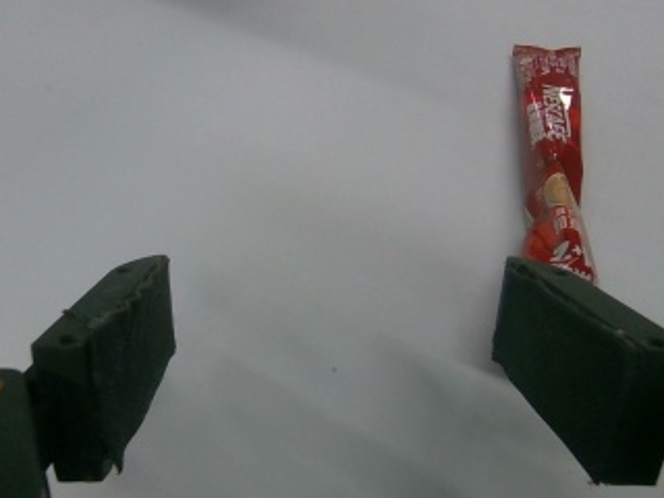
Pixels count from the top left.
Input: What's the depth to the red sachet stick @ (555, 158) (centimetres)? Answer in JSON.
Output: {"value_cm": 15.0}
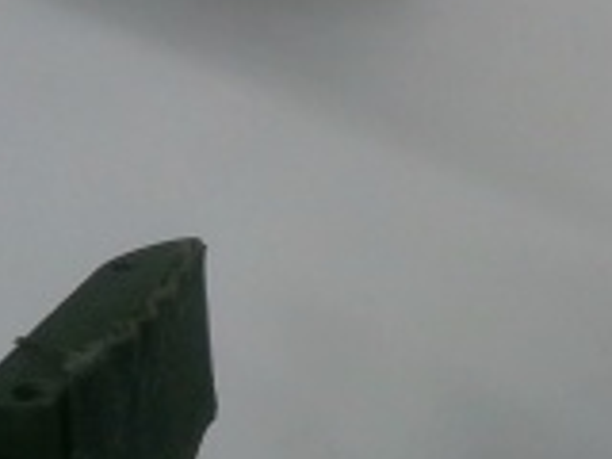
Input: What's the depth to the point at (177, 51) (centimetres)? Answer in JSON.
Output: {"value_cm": 21.3}
